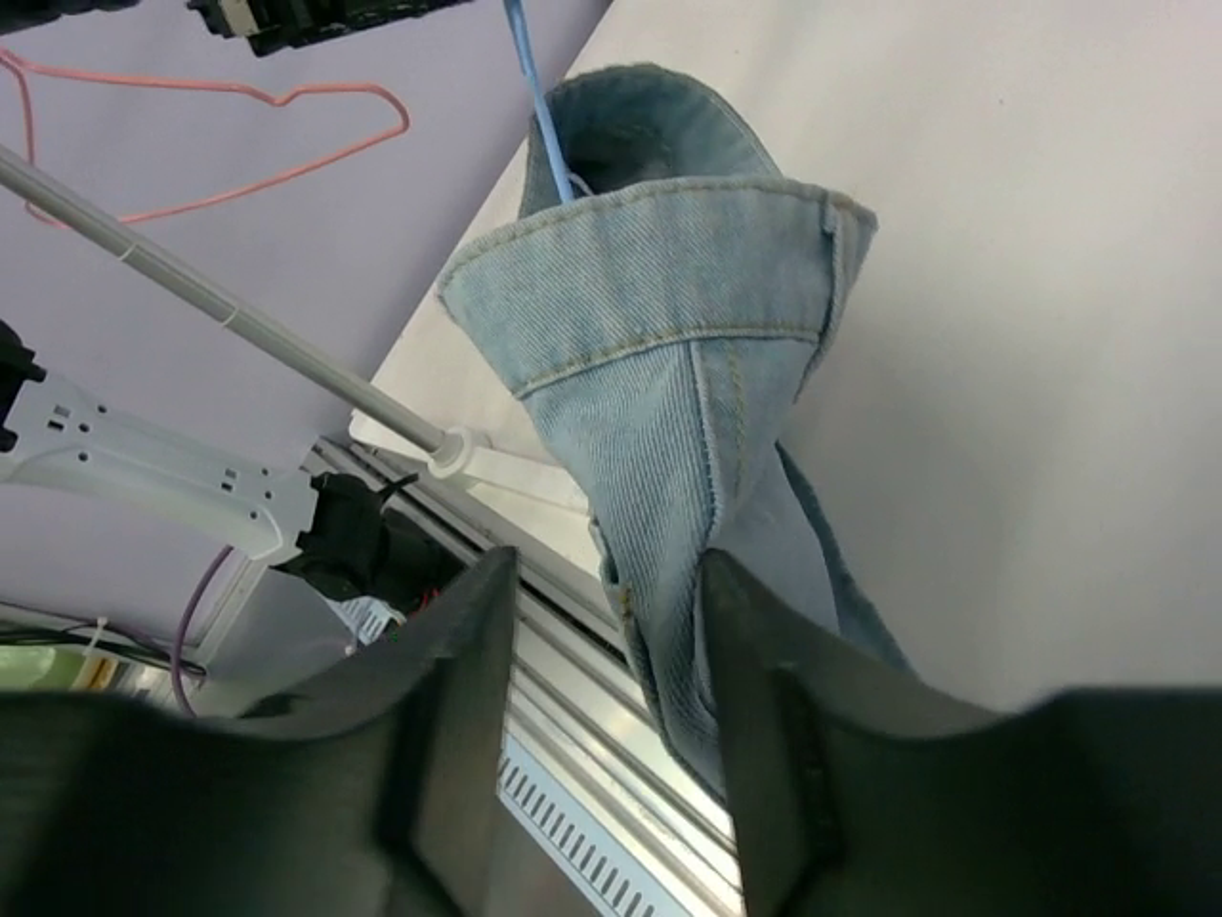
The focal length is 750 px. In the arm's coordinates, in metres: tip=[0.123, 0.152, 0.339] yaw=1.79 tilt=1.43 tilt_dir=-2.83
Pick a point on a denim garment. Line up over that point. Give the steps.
Denim garment: pixel (655, 314)
Spot straight below the gripper: (655, 589)
Error right in the picture ≈ 0.015 m
Error up in the picture ≈ 0.054 m
Picture right, in the arm's axes = (cos(yaw), sin(yaw)) = (cos(1.79), sin(1.79)) = (-0.217, 0.976)
Picture up, in the arm's axes = (-sin(yaw), cos(yaw)) = (-0.976, -0.217)
Move = error right × picture right + error up × picture up = 0.015 × (-0.217, 0.976) + 0.054 × (-0.976, -0.217) = (-0.056, 0.003) m
Goal = tip + move = (0.123, 0.152) + (-0.056, 0.003) = (0.067, 0.155) m
Distance to move = √((-0.056)² + 0.003²) = 0.056 m
Already lined up (within 0.02 m)? 0.056 ≥ 0.02, so no
